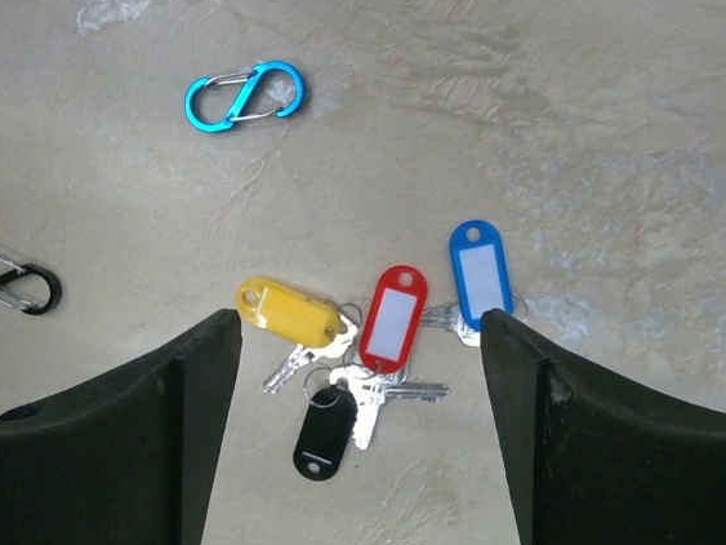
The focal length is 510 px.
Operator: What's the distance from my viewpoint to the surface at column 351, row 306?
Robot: The surface at column 351, row 306 sits about 8.9 inches away.
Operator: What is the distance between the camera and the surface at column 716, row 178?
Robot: 8.1 inches from the camera.
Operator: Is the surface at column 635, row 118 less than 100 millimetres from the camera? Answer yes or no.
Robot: no
